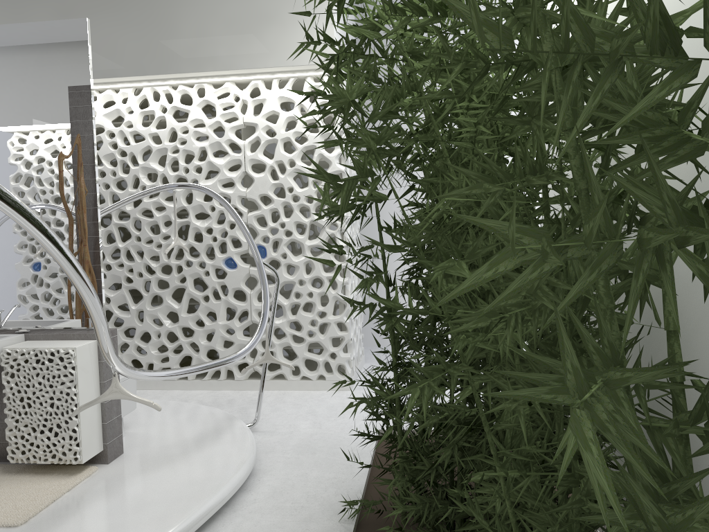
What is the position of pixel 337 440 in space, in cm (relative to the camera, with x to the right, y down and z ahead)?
(-13, 134, 471)

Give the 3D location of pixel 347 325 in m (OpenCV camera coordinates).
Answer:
(-0.07, 0.60, 6.10)

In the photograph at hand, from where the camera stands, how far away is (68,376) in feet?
12.0

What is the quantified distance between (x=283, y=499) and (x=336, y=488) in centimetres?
34

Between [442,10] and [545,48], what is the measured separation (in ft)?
4.06

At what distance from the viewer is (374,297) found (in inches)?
55.2

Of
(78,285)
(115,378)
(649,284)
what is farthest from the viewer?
(115,378)

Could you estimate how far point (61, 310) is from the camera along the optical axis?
4048 millimetres

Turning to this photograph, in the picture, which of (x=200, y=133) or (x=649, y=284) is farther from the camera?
(x=200, y=133)

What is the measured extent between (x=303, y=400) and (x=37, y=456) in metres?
2.56

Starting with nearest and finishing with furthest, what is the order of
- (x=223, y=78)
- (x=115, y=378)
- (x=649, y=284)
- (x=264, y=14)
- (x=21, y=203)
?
(x=649, y=284) → (x=21, y=203) → (x=115, y=378) → (x=264, y=14) → (x=223, y=78)

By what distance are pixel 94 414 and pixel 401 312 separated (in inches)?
123

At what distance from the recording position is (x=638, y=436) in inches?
25.3

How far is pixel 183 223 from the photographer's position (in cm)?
627

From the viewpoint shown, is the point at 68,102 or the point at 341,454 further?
the point at 341,454

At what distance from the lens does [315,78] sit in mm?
6094

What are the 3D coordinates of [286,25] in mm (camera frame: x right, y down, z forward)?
(-615, -2190, 5590)

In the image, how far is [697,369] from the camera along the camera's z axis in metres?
1.96

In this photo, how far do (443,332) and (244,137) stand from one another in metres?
3.76

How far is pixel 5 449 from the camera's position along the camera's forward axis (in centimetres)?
402

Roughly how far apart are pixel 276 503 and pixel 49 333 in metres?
1.81

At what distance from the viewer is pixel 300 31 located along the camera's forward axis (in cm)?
558

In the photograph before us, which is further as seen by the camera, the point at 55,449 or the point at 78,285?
the point at 55,449
